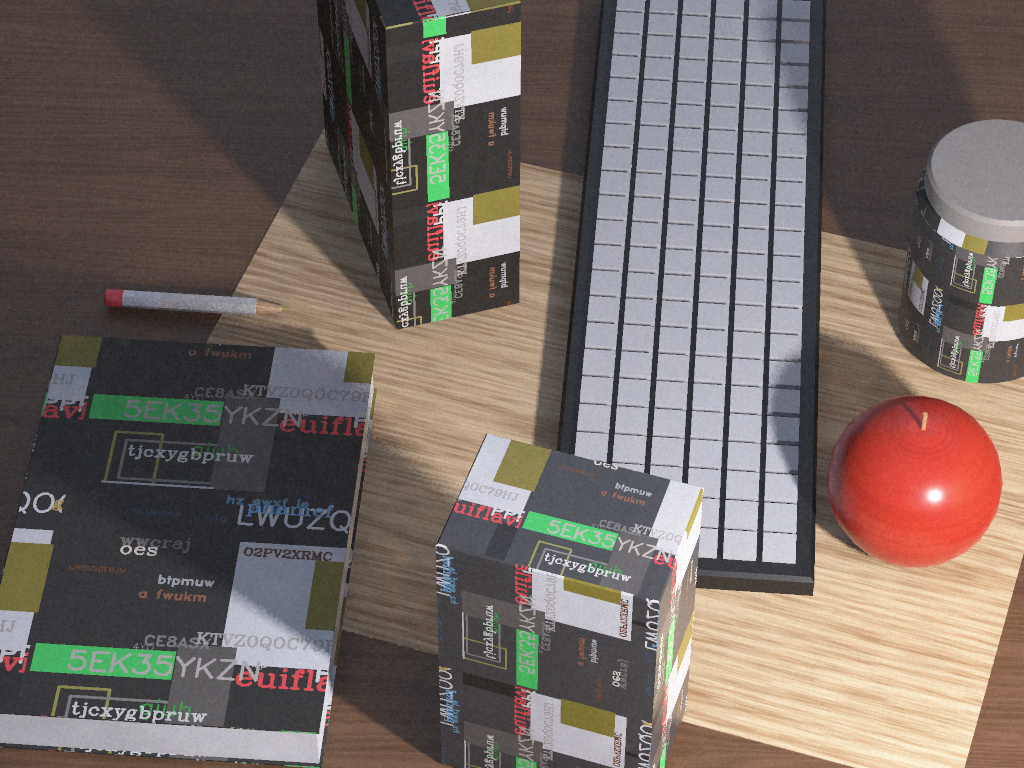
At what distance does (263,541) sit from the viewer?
1.41m

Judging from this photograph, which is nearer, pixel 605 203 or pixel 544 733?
pixel 544 733

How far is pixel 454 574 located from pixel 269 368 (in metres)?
0.27

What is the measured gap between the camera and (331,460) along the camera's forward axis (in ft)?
4.75

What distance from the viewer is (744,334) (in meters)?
1.52

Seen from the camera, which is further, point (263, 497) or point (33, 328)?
point (33, 328)

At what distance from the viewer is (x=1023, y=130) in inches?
58.13

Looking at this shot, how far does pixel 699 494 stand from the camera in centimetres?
126.0

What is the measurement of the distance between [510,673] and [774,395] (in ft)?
0.89

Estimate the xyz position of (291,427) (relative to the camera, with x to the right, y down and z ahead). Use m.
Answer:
(-0.109, 0.022, 1.462)

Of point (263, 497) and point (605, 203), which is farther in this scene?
point (605, 203)

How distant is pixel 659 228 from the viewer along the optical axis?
61.90 inches

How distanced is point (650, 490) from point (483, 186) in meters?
0.28

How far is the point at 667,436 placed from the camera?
147.6 centimetres

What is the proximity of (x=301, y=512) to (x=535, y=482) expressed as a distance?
19.7 centimetres

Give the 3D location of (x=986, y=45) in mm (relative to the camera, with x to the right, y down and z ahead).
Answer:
(274, -195, 1699)

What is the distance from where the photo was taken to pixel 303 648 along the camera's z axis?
4.492ft
